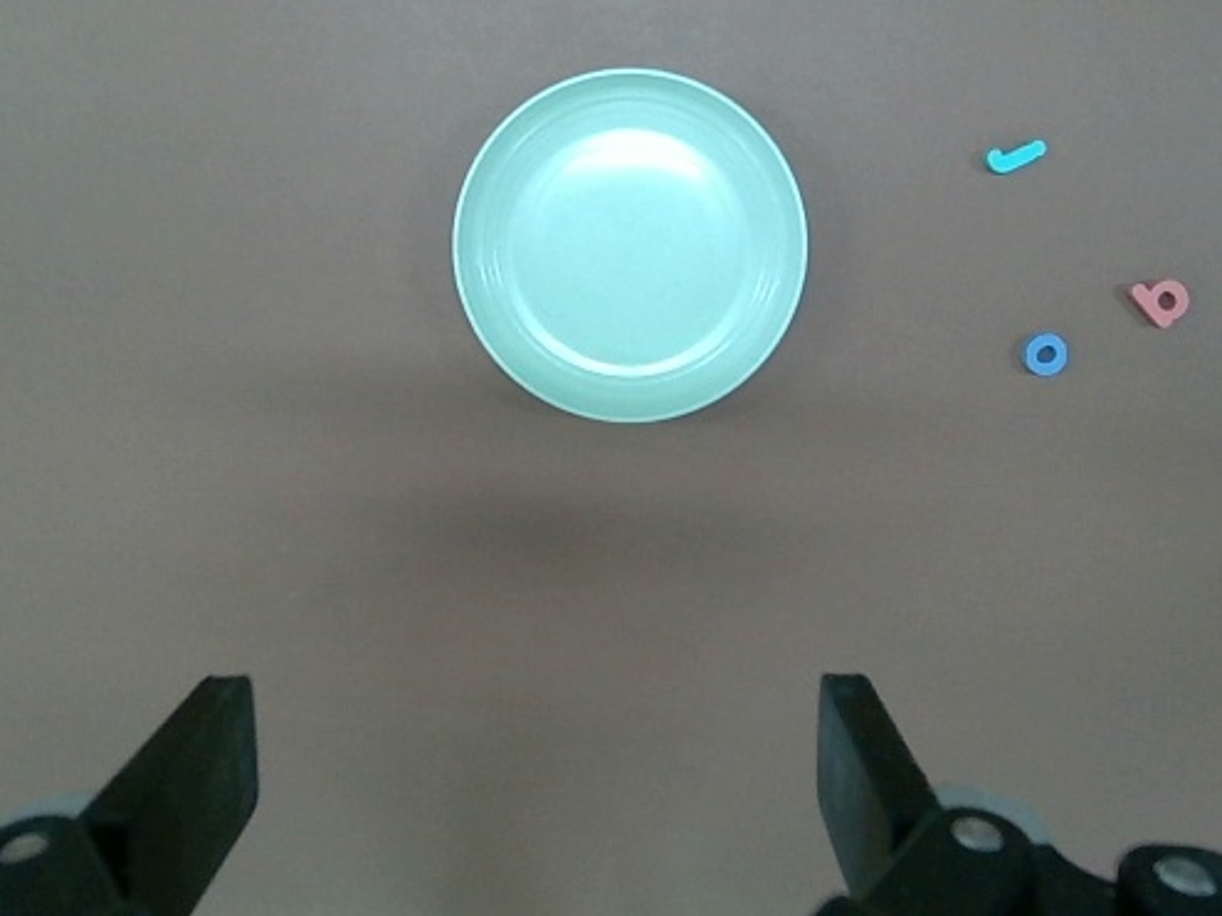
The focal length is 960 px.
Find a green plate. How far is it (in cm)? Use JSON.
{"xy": [630, 240], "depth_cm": 55.4}
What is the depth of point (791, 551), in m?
0.59
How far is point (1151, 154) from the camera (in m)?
0.55
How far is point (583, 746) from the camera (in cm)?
60.7
